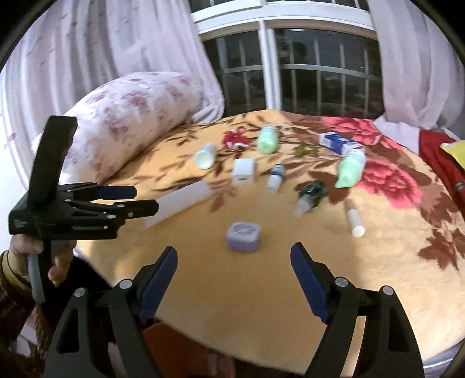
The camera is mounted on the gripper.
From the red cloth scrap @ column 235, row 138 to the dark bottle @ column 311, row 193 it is 0.241 m.
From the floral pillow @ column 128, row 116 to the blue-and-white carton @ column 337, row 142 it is 0.543 m.
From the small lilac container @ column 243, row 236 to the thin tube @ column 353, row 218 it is 0.153 m.
